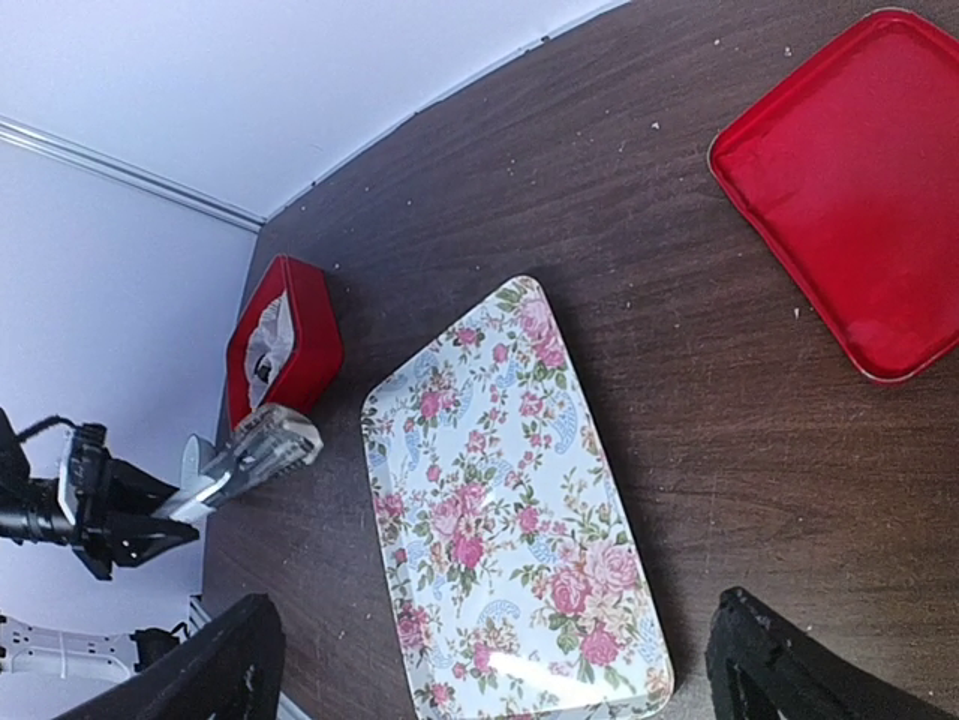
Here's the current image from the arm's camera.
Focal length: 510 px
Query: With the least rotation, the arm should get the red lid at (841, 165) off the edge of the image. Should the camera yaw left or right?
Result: Left
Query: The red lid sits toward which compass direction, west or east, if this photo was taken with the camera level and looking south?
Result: West
